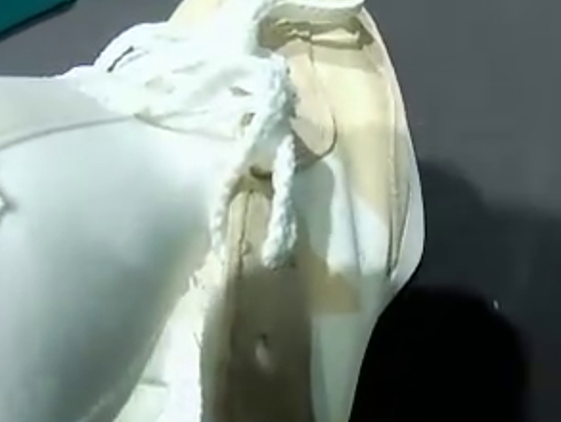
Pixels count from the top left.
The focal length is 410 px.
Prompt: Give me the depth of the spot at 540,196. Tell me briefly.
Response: The spot at 540,196 lies at roughly 144 millimetres from the camera.

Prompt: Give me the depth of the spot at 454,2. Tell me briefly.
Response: The spot at 454,2 lies at roughly 180 millimetres from the camera.

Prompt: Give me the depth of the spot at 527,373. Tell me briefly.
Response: The spot at 527,373 lies at roughly 127 millimetres from the camera.

